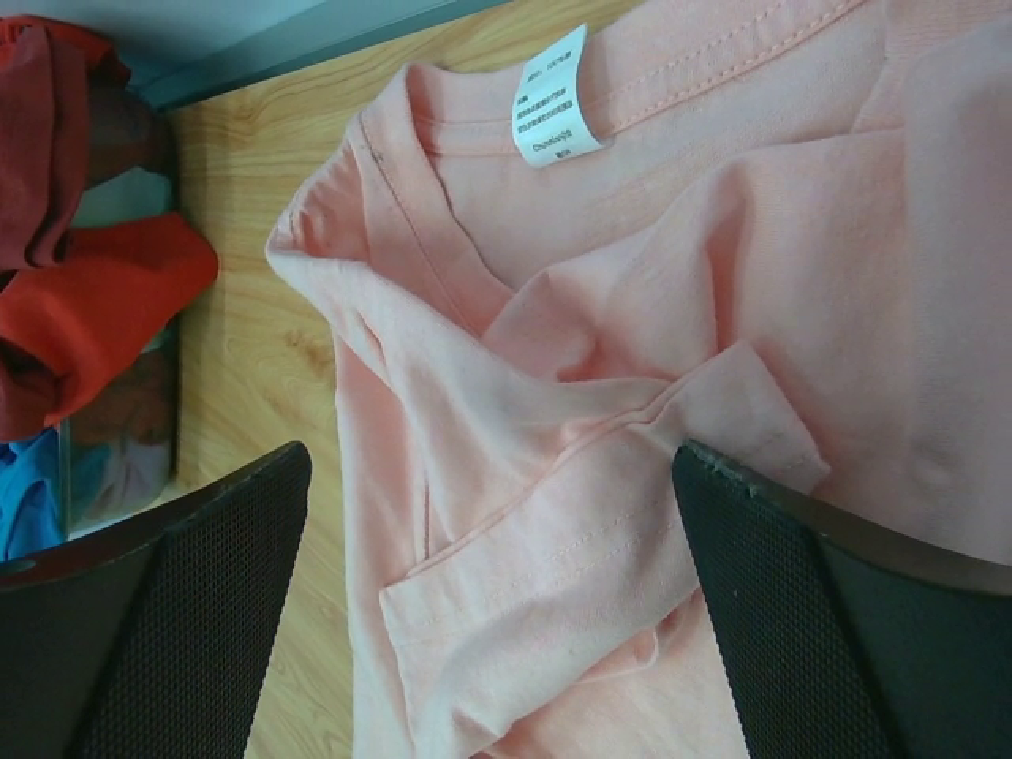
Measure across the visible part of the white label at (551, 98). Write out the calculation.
Actual size: about 2.9 cm
Opposite edges: (545, 50), (560, 160)
Apparent size = sqrt((560 - 545)^2 + (160 - 50)^2) = 111 px
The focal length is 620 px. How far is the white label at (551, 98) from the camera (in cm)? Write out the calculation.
Distance = focal length * actual size / apparent size = 620 * 2.9 / 111 = 16.2 cm
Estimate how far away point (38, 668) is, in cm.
6.1
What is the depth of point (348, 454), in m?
0.213
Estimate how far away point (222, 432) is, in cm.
38.0
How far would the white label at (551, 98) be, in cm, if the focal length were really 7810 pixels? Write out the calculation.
Distance = focal length * actual size / apparent size = 7810 * 2.9 / 111 = 204.0 cm
